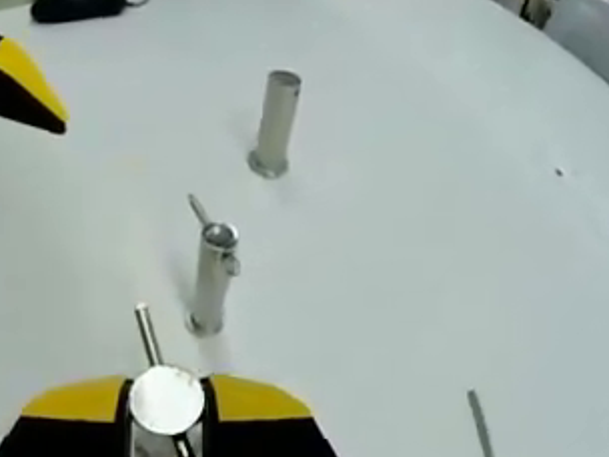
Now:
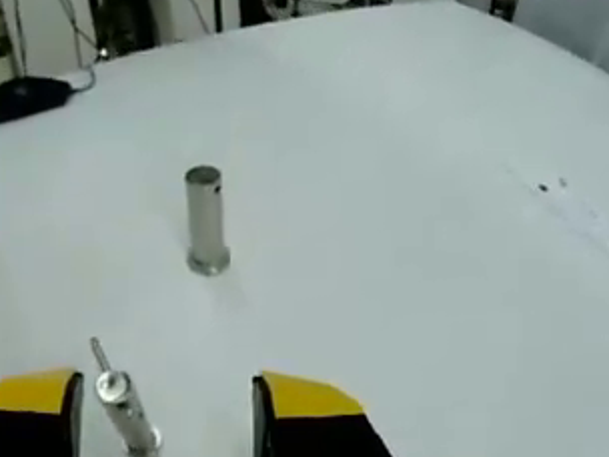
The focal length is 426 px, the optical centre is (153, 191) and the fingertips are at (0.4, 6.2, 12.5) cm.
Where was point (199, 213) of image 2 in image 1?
[275, 111]
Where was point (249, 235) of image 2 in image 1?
[304, 150]
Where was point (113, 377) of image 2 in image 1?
[213, 228]
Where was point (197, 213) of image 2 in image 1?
[272, 112]
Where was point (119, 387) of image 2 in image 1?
[221, 237]
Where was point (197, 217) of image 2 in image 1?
[271, 116]
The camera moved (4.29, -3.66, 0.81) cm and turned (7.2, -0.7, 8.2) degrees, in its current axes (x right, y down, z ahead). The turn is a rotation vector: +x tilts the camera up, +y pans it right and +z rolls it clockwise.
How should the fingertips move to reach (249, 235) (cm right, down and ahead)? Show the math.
Same point in image 1: (304, 150)
Lens distortion: too large to triangulate
Depth by eye: about 27.3 cm
Right of the camera = (x - centre x) * depth / focal length = (249 - 153) * 27.3 / 426 = 6.2 cm
Down from the camera = (y - centre y) * depth / focal length = (235 - 191) * 27.3 / 426 = 2.8 cm
From the fingertips = (right, down, depth) - fingertips = (6.2, 2.8, 27.3) - (0.4, 6.2, 12.5) = (5.8, -3.4, 14.8) cm
Would the fingertips close on that exact spot? no
